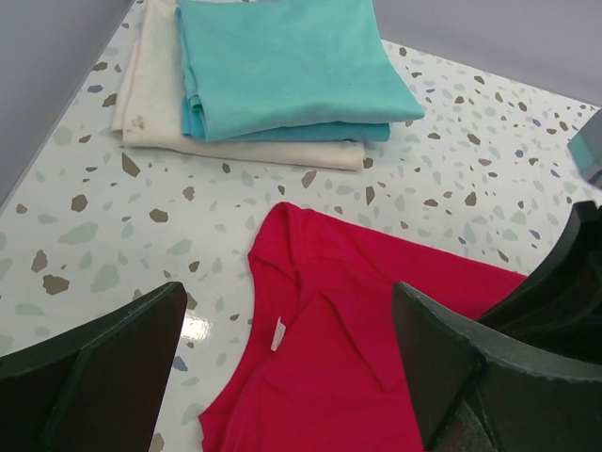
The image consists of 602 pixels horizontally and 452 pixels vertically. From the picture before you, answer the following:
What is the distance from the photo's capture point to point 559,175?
512 millimetres

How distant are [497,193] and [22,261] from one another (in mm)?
528

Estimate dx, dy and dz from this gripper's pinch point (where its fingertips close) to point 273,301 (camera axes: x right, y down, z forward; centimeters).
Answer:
(-2.4, 4.5, 20.0)

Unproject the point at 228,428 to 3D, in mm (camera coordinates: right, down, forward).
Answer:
(-60, 152, 276)

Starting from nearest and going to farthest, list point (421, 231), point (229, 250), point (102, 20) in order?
point (229, 250) → point (421, 231) → point (102, 20)

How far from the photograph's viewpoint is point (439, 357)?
96 mm

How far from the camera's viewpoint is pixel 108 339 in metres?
0.089

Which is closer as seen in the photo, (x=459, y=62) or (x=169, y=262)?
(x=169, y=262)

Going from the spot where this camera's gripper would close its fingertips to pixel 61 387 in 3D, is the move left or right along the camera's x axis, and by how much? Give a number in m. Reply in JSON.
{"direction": "left", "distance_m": 0.041}

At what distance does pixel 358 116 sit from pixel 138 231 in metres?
0.248

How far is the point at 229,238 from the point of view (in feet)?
1.219

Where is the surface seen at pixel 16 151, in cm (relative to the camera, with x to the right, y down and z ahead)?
(-28.8, -7.7, 35.8)

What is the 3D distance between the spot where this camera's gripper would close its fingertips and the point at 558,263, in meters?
0.184

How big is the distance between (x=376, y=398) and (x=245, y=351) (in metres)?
0.126

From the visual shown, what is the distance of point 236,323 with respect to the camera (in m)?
0.338

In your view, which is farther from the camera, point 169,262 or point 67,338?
point 169,262

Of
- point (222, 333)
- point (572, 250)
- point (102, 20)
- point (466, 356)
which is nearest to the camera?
point (466, 356)

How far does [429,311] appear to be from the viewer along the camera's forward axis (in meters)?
0.107

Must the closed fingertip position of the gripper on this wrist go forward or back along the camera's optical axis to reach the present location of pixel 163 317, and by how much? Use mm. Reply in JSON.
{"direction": "back", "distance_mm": 25}

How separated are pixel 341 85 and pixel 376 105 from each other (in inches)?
1.64

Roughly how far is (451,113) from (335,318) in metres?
0.351

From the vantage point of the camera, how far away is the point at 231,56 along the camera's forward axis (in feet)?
1.231

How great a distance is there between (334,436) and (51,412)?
28.6 cm

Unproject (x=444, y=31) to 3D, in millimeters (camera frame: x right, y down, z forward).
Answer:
(215, -308, 567)

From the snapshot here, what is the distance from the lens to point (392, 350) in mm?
350

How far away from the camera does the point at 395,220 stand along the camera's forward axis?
0.422 metres

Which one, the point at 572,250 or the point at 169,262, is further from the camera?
the point at 169,262
